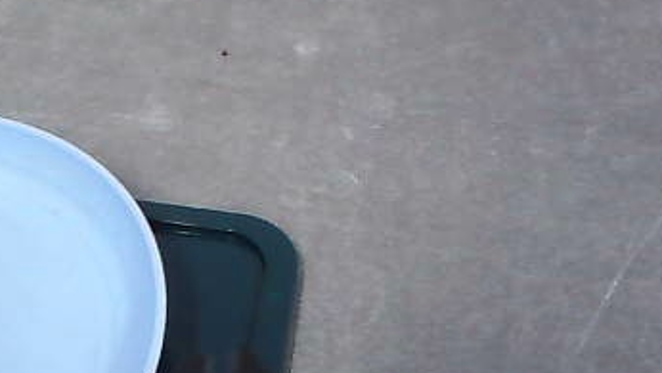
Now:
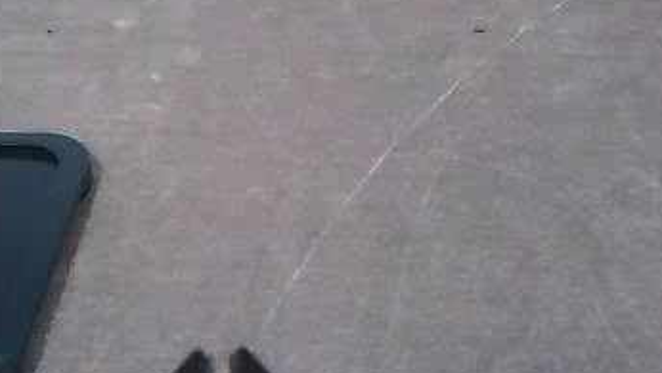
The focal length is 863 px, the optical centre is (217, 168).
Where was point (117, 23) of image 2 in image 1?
[298, 49]
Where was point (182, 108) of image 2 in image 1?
[383, 182]
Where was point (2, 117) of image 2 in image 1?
[190, 175]
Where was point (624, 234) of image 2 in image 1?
out of view
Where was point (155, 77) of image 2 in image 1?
[349, 133]
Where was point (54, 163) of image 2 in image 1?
[260, 260]
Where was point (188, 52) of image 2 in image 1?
[382, 100]
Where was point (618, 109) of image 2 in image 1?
out of view
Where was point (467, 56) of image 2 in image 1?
out of view
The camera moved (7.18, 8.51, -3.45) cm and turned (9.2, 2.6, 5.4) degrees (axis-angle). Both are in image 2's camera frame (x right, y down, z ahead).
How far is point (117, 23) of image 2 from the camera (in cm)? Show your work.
In image 1: (298, 49)
Lens distortion: small
Corrected for the turn = (298, 49) rotated by (-9.2, -2.6, -5.4) degrees = (253, 183)
Parallax in y = 183 - 23 = 160 px
Pixels from centre = 183 - 168 = 15 px
Depth = (focal length * move down - pixels from centre * move ahead) / parallax = (863 * 8.51 - 15 * (-3.45)) / 160 = (7344.13 - (-51.75)) / 160 = 7395.88 / 160 = 46.2 cm
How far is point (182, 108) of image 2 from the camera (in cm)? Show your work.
In image 1: (383, 182)
Lens distortion: small
Corrected for the turn = (383, 182) rotated by (-9.2, -2.6, -5.4) degrees = (352, 307)
Parallax in y = 307 - 108 = 199 px
Pixels from centre = 307 - 168 = 139 px
Depth = (focal length * move down - pixels from centre * move ahead) / parallax = (863 * 8.51 - 139 * (-3.45)) / 199 = (7344.13 - (-479.55)) / 199 = 7823.68 / 199 = 39.3 cm
